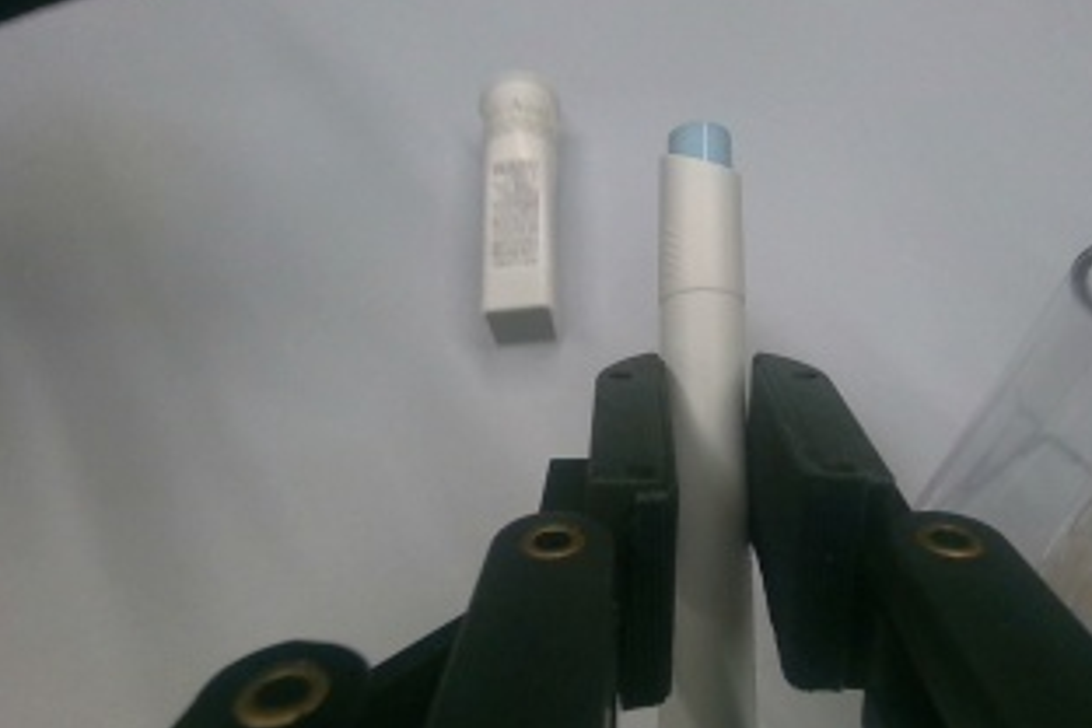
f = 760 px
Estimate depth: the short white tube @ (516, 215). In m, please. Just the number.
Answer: 0.216
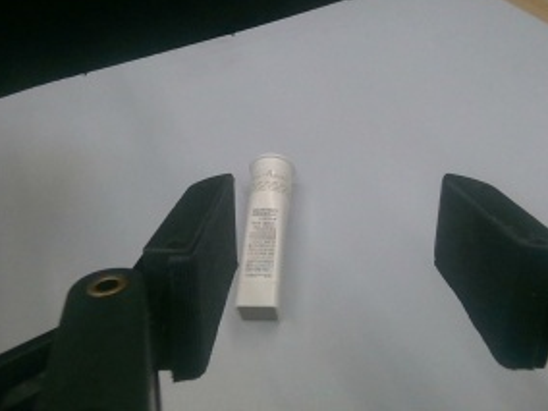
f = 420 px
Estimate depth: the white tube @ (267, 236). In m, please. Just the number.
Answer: 0.208
